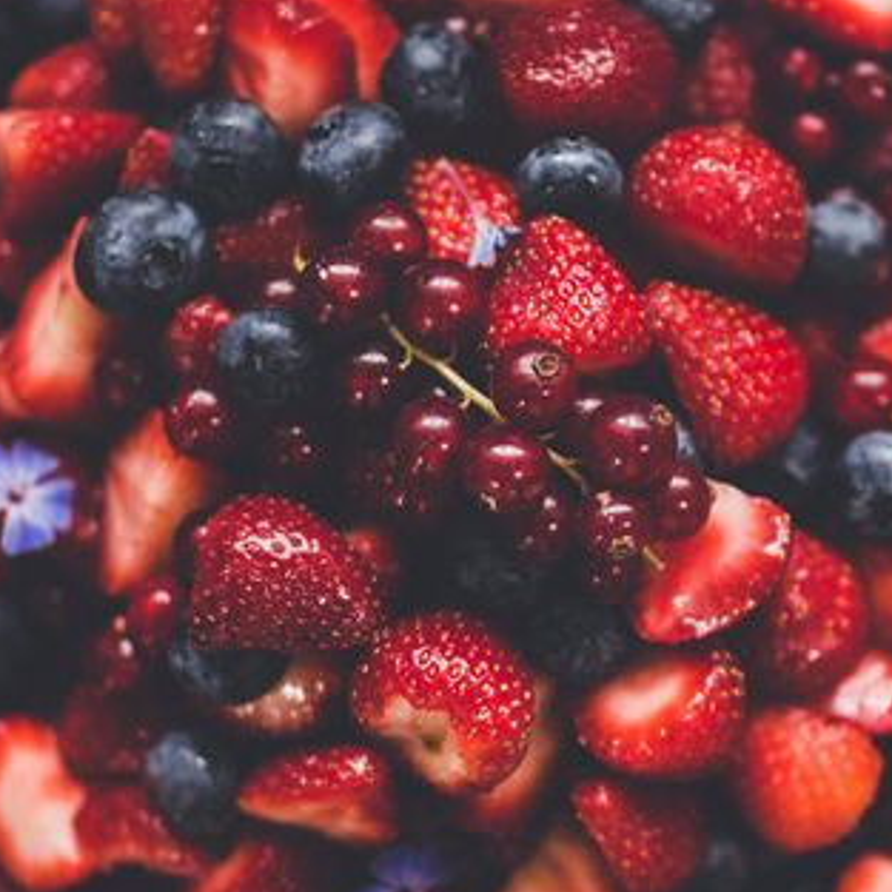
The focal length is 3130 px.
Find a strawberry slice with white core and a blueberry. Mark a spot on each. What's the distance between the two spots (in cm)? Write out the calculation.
Strawberry slice with white core: at (713, 571), depth ~ 43.2 cm
Blueberry: at (141, 255), depth ~ 43.4 cm
Difference in the image plane ~ 9.1 cm
Depth difference = 43.4 - 43.2 = 0.2 cm
Distance = sqrt(difference in the image plane**2 + depth difference**2) = sqrt(9.1**2 + 0.2**2) = 9.1 cm
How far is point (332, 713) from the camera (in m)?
0.445
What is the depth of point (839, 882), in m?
0.468
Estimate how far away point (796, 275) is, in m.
0.453
